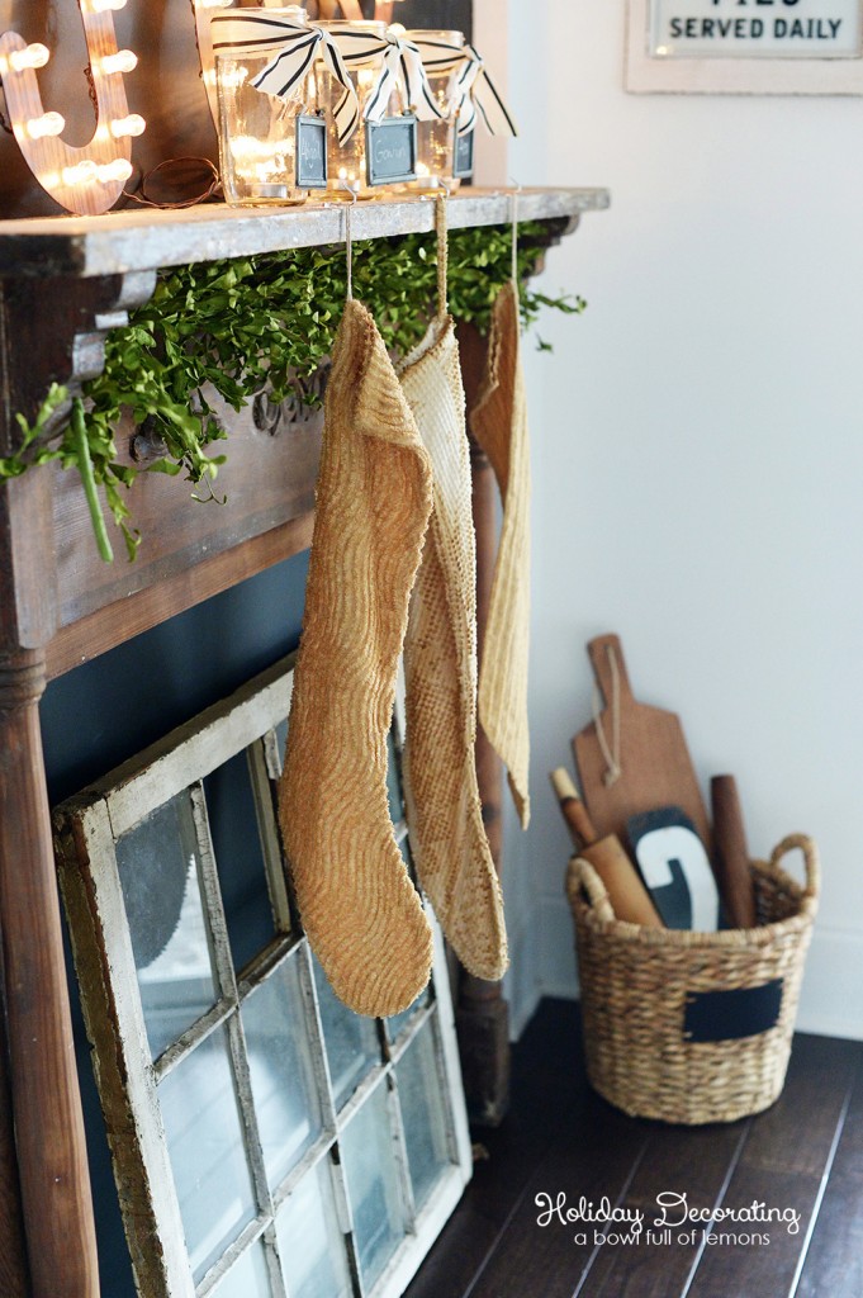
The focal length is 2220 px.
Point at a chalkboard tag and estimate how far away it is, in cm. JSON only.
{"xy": [734, 1013], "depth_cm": 262.8}
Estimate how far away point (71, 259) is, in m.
1.568
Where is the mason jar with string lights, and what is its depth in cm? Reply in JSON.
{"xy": [371, 113], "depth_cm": 196.8}
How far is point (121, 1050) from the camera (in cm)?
195.2
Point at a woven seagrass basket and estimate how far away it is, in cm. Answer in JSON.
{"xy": [695, 998], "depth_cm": 261.5}
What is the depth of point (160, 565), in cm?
190.3
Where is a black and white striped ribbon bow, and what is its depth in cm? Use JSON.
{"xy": [288, 58], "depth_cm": 185.2}
